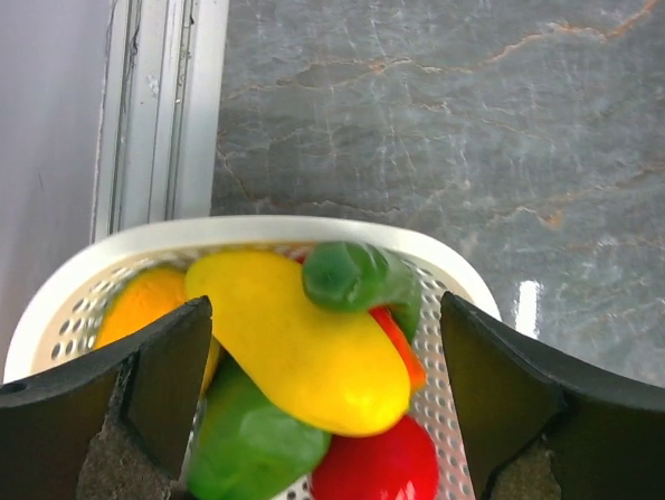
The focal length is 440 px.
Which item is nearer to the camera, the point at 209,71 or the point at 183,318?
the point at 183,318

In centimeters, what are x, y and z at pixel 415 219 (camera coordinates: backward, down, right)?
(-31.6, -2.2, 5.9)

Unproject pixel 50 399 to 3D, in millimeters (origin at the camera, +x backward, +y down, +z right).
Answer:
(-67, 23, -44)

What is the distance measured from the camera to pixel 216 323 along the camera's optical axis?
0.197 meters

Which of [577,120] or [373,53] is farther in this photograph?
[577,120]

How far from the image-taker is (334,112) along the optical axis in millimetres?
298

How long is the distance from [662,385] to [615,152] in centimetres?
20.9

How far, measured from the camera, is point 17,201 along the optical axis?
22.7 cm

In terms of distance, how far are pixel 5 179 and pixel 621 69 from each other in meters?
0.442

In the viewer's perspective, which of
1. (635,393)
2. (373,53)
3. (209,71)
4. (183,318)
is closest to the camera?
(635,393)

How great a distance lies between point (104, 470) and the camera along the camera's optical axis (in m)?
0.078

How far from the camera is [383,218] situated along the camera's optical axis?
310 mm

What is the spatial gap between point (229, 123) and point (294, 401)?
0.180m

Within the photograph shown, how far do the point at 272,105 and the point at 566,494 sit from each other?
26.7 centimetres

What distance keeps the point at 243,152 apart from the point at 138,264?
0.107 metres

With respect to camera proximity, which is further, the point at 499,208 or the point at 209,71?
the point at 499,208

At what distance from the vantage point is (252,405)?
0.707 ft

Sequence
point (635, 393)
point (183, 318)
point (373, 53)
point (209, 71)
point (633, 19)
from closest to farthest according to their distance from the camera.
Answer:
point (635, 393), point (183, 318), point (209, 71), point (373, 53), point (633, 19)

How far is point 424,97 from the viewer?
31.4 cm

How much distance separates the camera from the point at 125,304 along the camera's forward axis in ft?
0.709

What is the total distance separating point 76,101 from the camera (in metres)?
0.244

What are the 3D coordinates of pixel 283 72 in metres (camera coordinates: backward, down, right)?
(-0.289, -0.117, -0.033)

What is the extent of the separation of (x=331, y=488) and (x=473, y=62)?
302 mm
